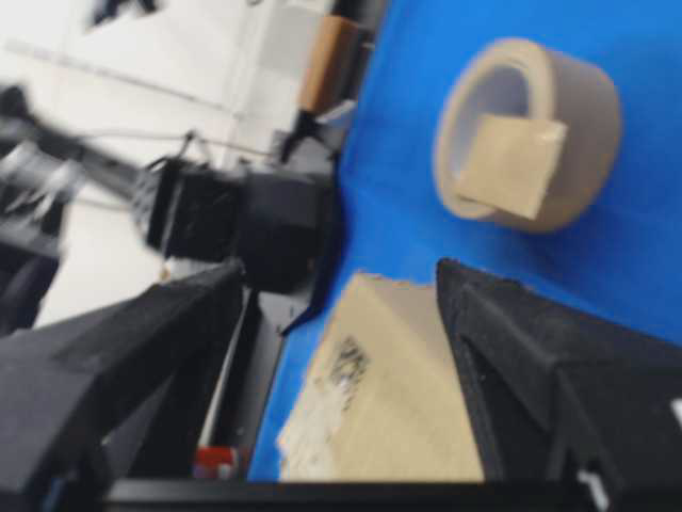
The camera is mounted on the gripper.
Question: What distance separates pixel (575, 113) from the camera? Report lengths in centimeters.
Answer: It's 33.9 cm away.

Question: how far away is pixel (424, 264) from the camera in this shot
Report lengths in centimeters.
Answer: I'd say 49.3 cm.

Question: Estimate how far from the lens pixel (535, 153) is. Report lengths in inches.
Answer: Estimated at 13.1 in.

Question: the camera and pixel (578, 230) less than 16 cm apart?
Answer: no

